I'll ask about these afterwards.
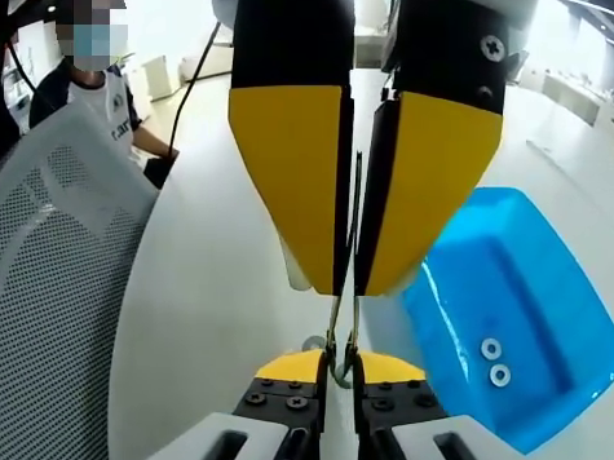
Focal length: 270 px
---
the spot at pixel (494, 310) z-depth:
153mm
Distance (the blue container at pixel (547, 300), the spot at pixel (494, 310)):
46mm
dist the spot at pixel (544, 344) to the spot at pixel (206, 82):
4631mm
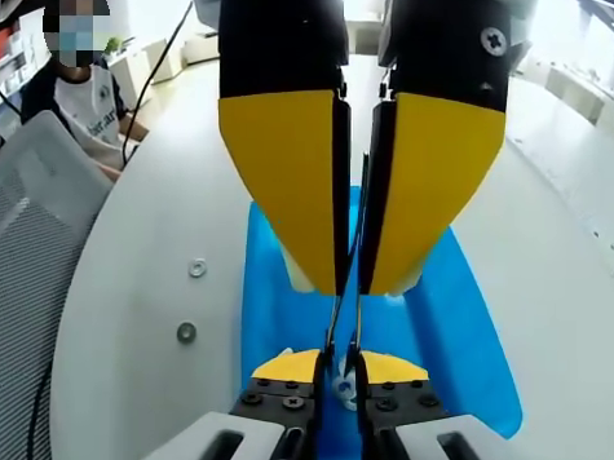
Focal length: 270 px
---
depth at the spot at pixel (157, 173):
301mm
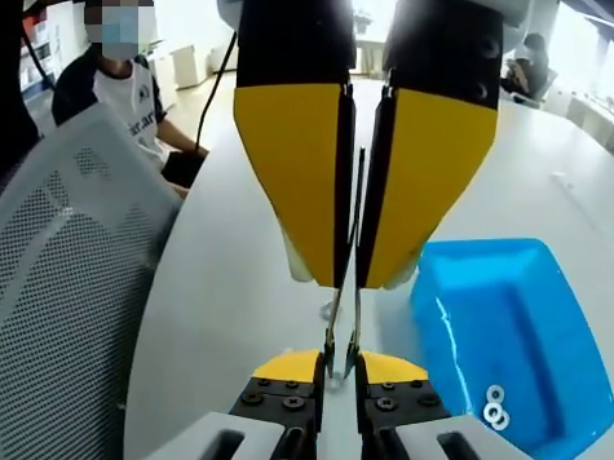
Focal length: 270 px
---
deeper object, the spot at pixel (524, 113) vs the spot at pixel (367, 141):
The spot at pixel (524, 113)
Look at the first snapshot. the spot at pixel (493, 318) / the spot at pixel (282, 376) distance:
151mm
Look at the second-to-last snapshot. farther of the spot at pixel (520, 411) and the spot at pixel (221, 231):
The spot at pixel (221, 231)
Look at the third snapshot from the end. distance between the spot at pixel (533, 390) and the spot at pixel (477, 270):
104mm
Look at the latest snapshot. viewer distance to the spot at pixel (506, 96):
1457mm
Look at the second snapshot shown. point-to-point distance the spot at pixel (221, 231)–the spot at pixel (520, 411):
241mm
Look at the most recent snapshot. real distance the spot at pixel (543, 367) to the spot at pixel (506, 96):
2159mm
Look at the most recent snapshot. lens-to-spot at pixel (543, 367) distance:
129mm
